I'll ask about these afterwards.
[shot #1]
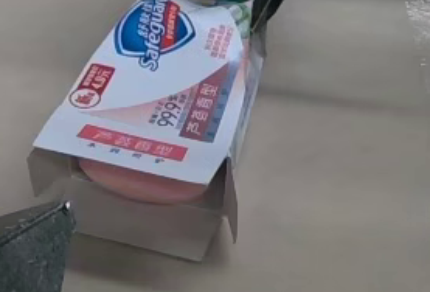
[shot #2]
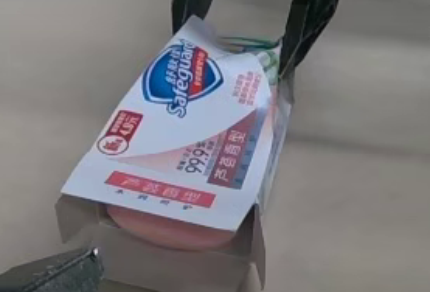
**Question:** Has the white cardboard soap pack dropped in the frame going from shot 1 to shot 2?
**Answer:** yes

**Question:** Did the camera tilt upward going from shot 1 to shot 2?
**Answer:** yes

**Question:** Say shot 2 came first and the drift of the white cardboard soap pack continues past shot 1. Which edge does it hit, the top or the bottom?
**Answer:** the top

